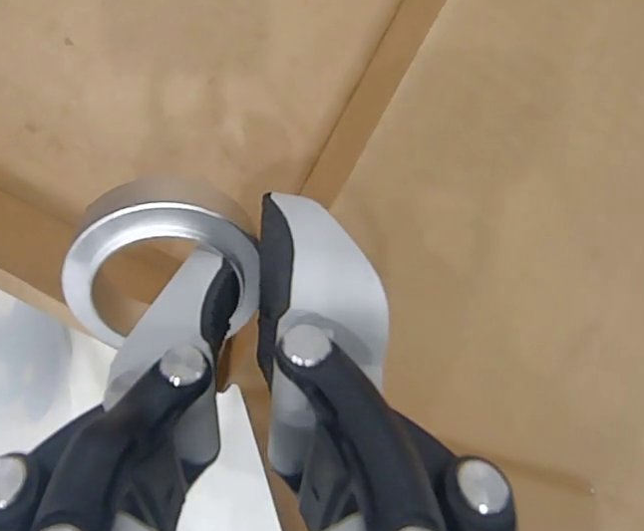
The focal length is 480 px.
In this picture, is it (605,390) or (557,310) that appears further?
(605,390)

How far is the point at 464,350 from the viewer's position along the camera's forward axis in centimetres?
18.2

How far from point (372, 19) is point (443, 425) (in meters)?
0.162

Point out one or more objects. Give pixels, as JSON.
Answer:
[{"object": "metal ring", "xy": [84, 275]}]

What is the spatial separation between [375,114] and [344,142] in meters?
0.024

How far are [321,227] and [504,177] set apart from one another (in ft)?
0.262

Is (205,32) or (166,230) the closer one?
(166,230)

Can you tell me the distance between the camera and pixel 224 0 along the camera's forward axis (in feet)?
0.607

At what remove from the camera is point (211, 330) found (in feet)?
0.333

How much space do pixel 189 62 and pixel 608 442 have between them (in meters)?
0.252

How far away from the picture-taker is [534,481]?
22.6cm

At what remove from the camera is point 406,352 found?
174mm

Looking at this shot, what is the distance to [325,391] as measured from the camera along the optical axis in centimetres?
8.1

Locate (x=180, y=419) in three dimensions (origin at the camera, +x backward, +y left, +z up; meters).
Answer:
(-0.082, 0.024, -0.027)

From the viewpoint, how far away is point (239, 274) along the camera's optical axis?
119 millimetres

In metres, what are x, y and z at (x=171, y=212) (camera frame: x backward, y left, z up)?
(-0.105, 0.034, 0.012)

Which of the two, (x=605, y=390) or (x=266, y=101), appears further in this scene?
(x=605, y=390)

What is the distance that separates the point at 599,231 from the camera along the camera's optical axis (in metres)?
0.180
